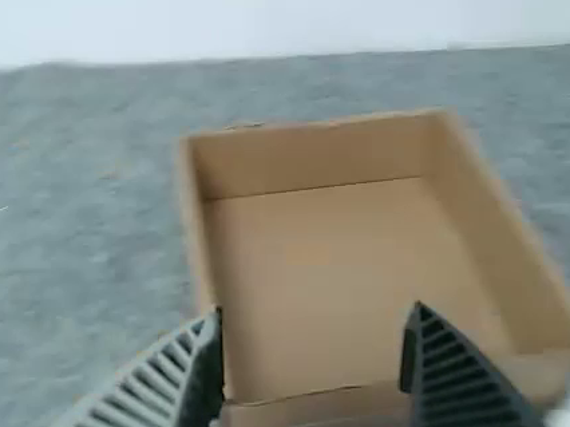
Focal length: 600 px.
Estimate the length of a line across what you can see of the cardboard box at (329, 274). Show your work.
Real size ≈ 15.3 cm
Opposite edges: (198, 297), (536, 239)
Apparent size = √((536 − 198)² + (297 − 239)²) = 343 px
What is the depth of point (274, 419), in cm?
23.7
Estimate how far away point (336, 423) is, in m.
0.248
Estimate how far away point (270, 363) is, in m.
0.286
